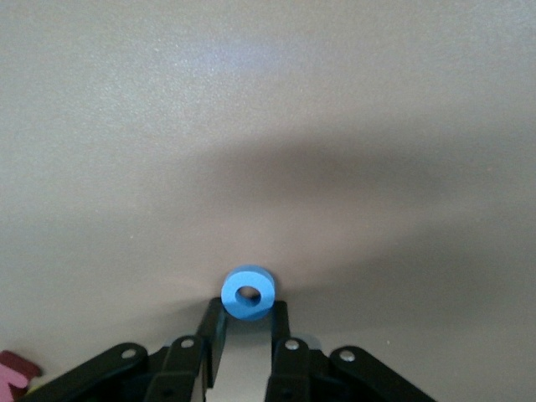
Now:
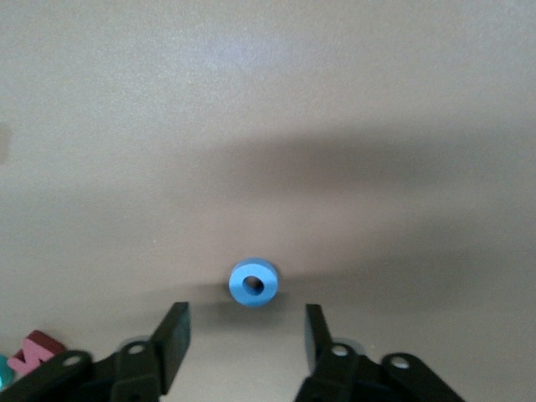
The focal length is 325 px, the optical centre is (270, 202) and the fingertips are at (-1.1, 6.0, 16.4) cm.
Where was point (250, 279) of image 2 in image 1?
[245, 290]
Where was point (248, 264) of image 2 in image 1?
[243, 271]
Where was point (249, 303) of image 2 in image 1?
[244, 316]
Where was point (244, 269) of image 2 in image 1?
[238, 277]
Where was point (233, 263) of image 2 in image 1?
[227, 272]
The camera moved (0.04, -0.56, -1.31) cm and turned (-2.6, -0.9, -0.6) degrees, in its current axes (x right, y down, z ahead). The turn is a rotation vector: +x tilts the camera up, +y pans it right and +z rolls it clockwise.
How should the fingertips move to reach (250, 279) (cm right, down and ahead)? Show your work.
In image 1: (245, 290)
Lens distortion: small
Without the rotation = (245, 290) rotated by (2.6, 0.9, 0.6) degrees = (250, 274)
Disparity in y = 274 − 279 = -5 px, too small to triangulate
Depth ≈ 17.5 cm
Right of the camera = (x − centre x) × depth / focal length = (250 − 270) × 17.5 / 325 = -1.1 cm
Down from the camera = (y − centre y) × depth / focal length = (279 − 202) × 17.5 / 325 = 4.1 cm
Offset = (right, down, depth) − fingertips = (-1.1, 4.1, 17.5) − (-1.1, 6.0, 16.4) = (0.0, -1.9, 1.1) cm
Is that point where the fingertips would close? maybe
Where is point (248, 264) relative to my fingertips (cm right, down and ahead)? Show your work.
In image 1: (243, 271)
Lens distortion: small
Without the rotation = (243, 271) rotated by (2.6, 0.9, 0.6) degrees = (248, 255)
Disparity in y = 255 − 264 = -9 px, too small to triangulate
Depth ≈ 16.7 cm
Right of the camera = (x − centre x) × depth / focal length = (248 − 270) × 16.7 / 325 = -1.1 cm
Down from the camera = (y − centre y) × depth / focal length = (264 − 202) × 16.7 / 325 = 3.2 cm
Offset = (right, down, depth) − fingertips = (-1.1, 3.2, 16.7) − (-1.1, 6.0, 16.4) = (0.0, -2.8, 0.3) cm
Is that point where the fingertips would close? no
